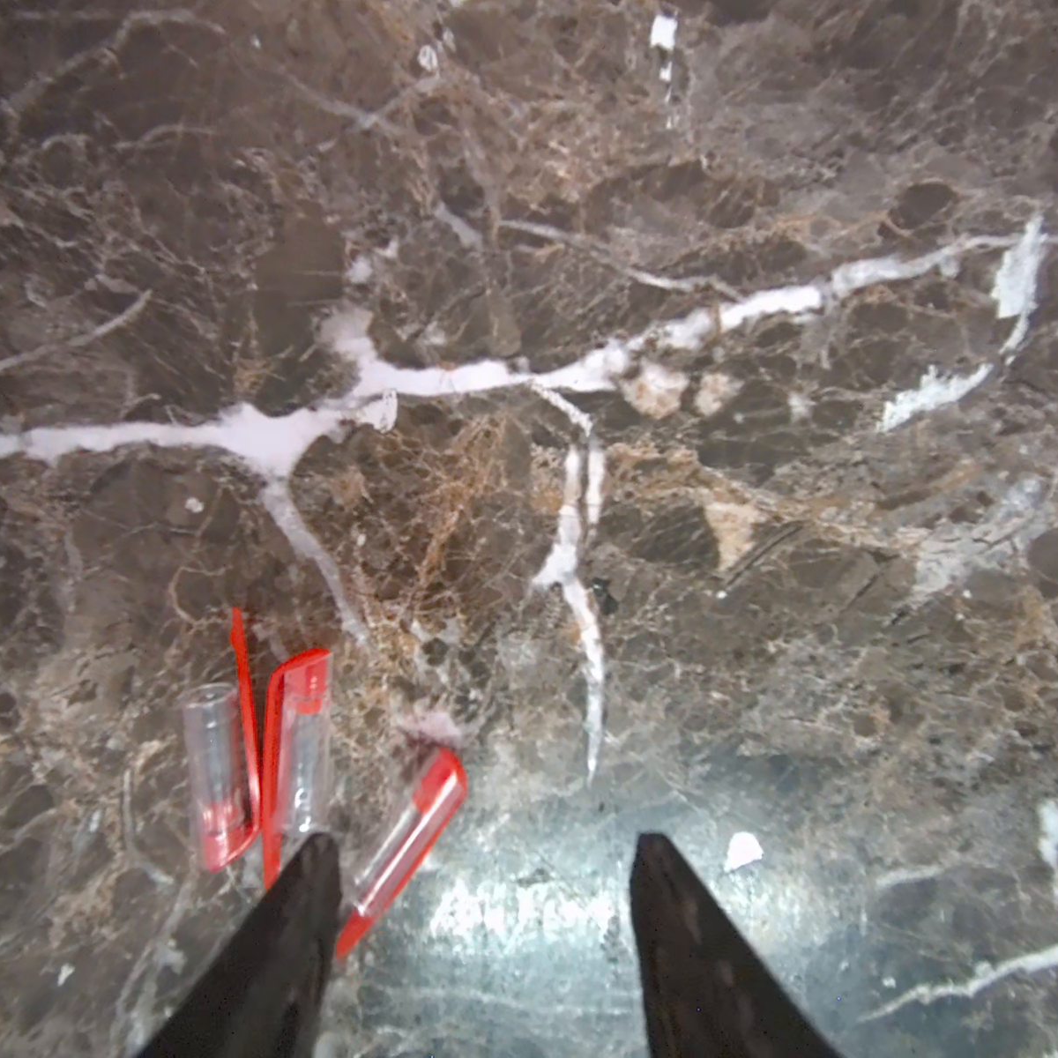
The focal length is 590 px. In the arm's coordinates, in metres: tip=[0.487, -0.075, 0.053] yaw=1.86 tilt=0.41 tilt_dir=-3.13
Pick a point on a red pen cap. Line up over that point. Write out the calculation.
Red pen cap: pixel (297, 699)
Going straight down, the gripper lands at: (466, 749)
Offset right in the image ≈ -0.035 m
Offset up in the image ≈ 0.016 m
Image right, in the arm's axes = (cos(yaw), sin(yaw)) = (cos(1.86), sin(1.86)) = (-0.285, 0.958)
Image up, in the arm's axes = (-sin(yaw), cos(yaw)) = (-0.958, -0.285)
Move = offset right · image right + offset up · image up = -0.035 · (-0.285, 0.958) + 0.016 · (-0.958, -0.285) = (-0.005, -0.038) m
Target = tip + move = (0.487, -0.075) + (-0.005, -0.038) = (0.482, -0.113) m
Distance to move = √((-0.005)² + (-0.038)²) = 0.038 m
Lined up already (within 0.02 m)? 0.038 ≥ 0.02, so no
